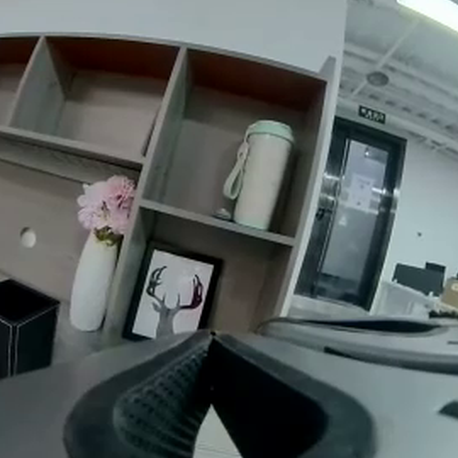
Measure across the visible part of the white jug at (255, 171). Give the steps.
Real size ≈ 8.6 cm
Endpoints: (236, 165), (283, 180)
Size in pixels = √((283 - 236)² + (180 - 165)²) = 49 px
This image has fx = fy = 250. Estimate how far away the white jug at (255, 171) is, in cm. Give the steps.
Depth = focal length · real size / size in pixels = 250 · 8.6 / 49 = 43.9 cm
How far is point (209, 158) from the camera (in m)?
0.514
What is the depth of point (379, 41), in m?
1.802
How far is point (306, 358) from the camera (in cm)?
7.6
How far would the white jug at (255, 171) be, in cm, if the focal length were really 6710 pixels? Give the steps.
Depth = focal length · real size / size in pixels = 6710 · 8.6 / 49 = 1177.7 cm
